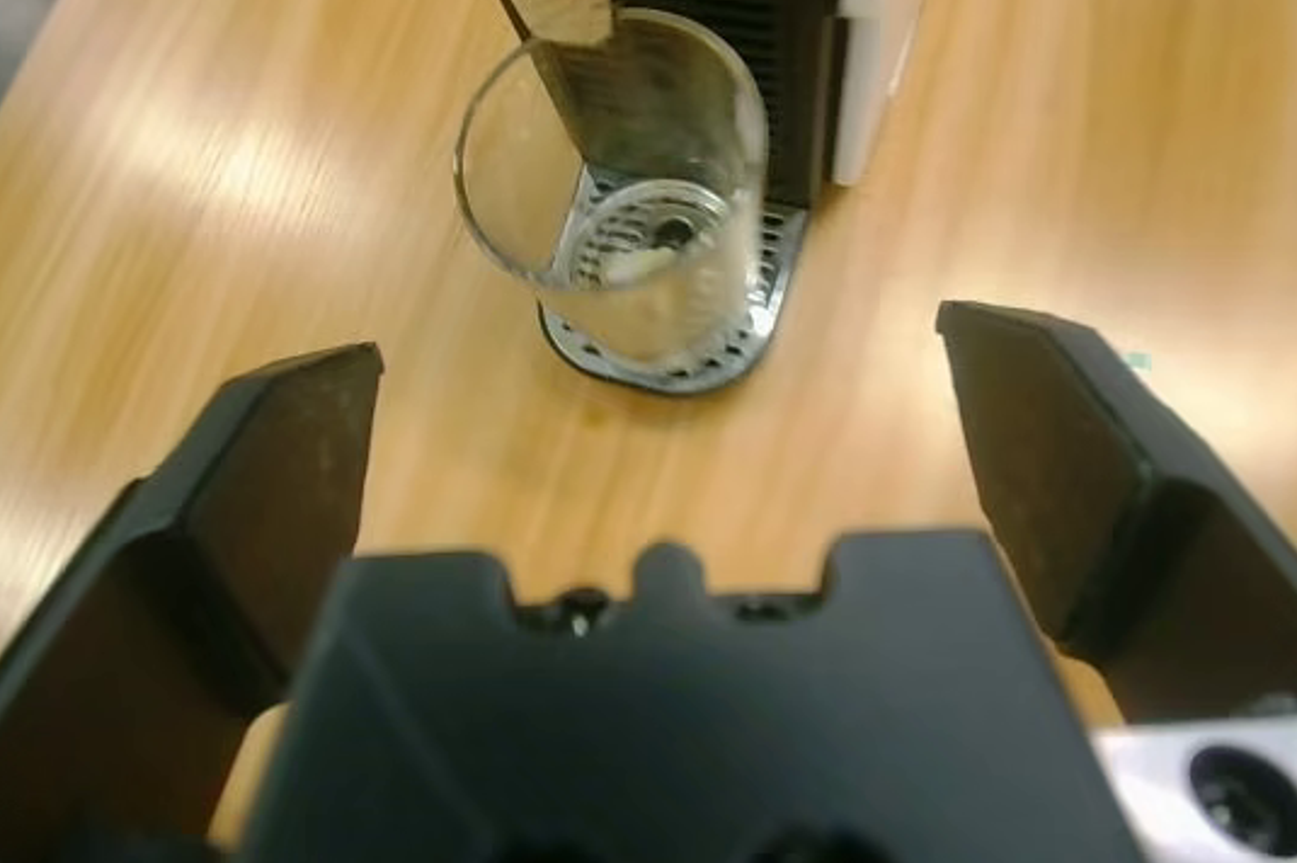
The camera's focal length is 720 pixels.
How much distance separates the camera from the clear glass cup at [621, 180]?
25.3 centimetres
